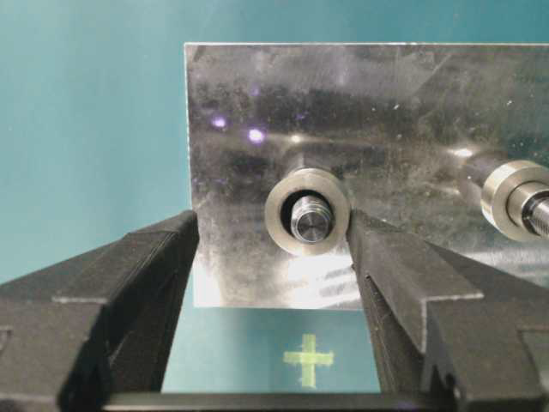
Query: Locate any short threaded steel shaft and estimate the distance from the camera (millimeters).
Result: (309, 224), 167 mm
Query: Give the pixel coordinates of the shiny rectangular metal plate.
Result: (386, 112)
Query: Estimate the camera's range to point (497, 38). I need it in millimeters.
Result: 208
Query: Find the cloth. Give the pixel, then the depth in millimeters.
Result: Not in this picture
